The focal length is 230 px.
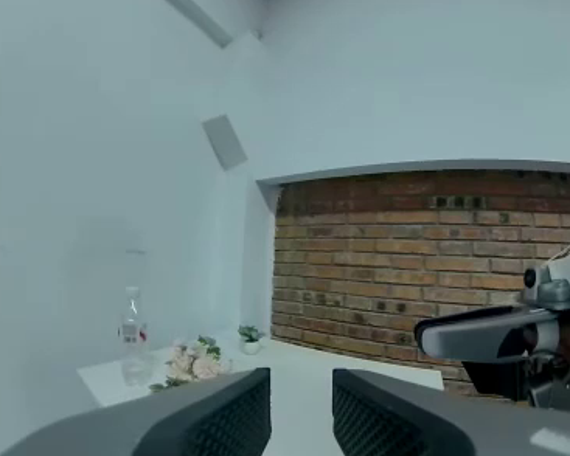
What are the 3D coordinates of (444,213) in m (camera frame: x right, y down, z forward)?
(0.593, -0.071, 0.770)

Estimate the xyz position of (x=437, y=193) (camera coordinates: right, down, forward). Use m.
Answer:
(0.574, -0.149, 0.797)

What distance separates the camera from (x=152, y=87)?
767 mm

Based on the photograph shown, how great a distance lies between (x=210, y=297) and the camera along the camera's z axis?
95.5 cm

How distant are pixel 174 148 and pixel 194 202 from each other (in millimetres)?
224

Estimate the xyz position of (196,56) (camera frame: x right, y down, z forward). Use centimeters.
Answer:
(-39.8, -77.1, 93.0)

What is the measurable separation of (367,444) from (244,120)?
1.091 metres

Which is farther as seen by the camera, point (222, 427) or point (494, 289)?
point (494, 289)

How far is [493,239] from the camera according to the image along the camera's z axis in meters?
0.666

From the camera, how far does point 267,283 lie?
1071 mm

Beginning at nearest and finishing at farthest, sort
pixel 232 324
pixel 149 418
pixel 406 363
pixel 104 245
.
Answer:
pixel 149 418
pixel 104 245
pixel 406 363
pixel 232 324

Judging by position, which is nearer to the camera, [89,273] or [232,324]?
[89,273]

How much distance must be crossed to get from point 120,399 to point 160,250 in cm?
51.7

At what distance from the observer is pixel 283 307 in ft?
3.389

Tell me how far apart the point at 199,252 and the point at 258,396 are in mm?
914

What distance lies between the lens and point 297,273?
40.57 inches

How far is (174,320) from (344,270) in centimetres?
69.2

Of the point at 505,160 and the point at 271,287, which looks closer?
the point at 505,160

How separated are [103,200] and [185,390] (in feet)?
2.521

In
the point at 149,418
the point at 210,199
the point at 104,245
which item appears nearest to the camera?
the point at 149,418

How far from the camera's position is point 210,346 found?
22.27 inches

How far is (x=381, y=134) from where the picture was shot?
794mm

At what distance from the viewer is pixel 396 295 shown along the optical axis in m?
0.804
